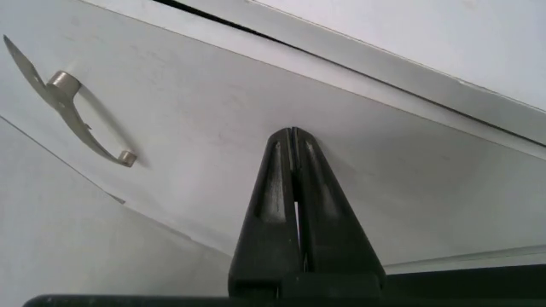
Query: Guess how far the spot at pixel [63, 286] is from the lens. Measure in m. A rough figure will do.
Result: Around 0.75 m.
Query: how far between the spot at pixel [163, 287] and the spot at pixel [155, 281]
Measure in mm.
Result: I get 27 mm.
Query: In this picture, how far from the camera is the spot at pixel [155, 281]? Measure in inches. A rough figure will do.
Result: I'd say 30 in.
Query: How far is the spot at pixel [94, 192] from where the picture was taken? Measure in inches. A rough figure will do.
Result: Approximately 32 in.
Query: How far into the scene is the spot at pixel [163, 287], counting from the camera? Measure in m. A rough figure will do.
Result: 0.76 m from the camera.
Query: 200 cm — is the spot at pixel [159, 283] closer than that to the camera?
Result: Yes
